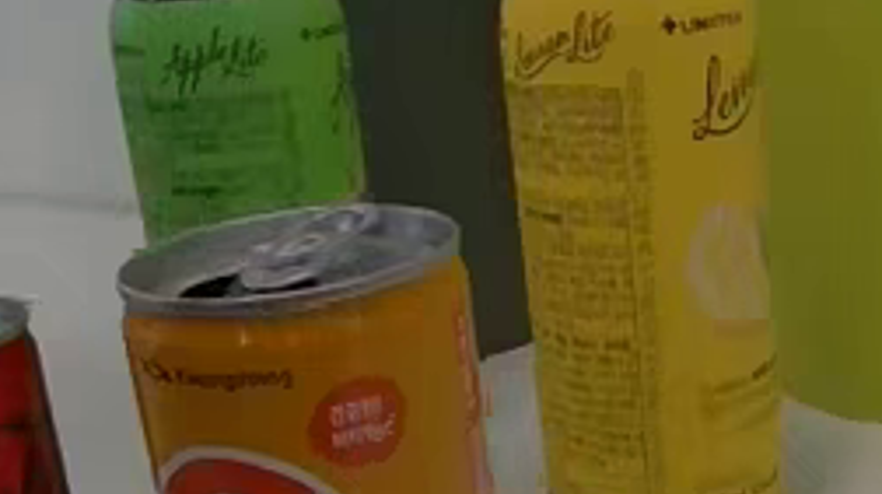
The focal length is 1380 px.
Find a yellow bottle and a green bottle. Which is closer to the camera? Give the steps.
Yellow bottle: at (628, 61), depth ≈ 31.0 cm
Green bottle: at (232, 68), depth ≈ 36.0 cm
Depths: 31.0 < 36.0
Answer: yellow bottle
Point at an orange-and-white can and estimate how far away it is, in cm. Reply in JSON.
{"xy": [313, 432], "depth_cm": 19.5}
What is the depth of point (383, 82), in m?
0.503
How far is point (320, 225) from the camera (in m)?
0.226
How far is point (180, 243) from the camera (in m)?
0.221
